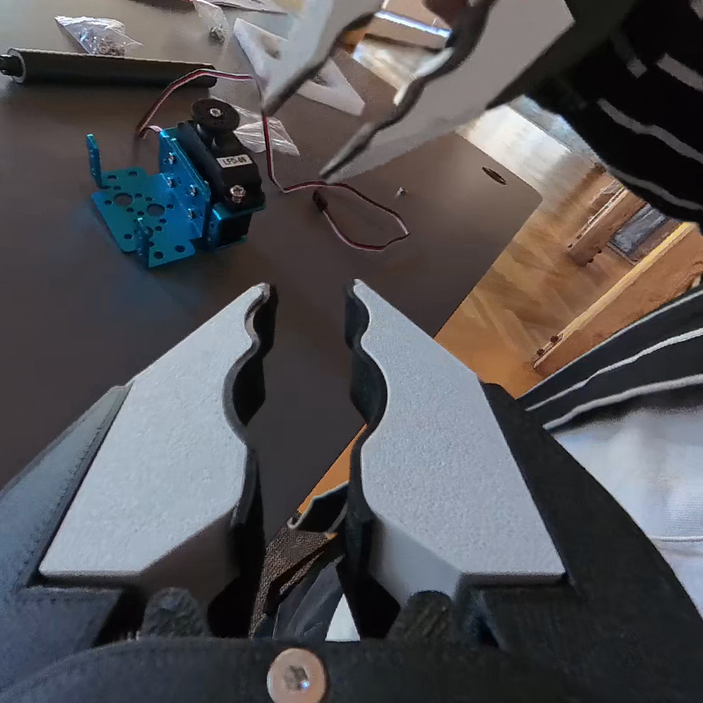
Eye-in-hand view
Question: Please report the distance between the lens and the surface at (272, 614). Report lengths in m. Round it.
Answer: 0.15

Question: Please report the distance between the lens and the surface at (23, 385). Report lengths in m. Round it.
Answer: 0.14

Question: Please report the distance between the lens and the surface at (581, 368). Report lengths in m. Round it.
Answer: 0.26

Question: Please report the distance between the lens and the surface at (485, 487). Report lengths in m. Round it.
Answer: 0.08

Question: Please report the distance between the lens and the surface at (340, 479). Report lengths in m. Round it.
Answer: 0.19

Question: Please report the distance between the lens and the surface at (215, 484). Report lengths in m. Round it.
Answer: 0.07

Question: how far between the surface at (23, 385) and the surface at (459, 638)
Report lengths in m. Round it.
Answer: 0.14

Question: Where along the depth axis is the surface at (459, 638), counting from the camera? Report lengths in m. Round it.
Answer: 0.07

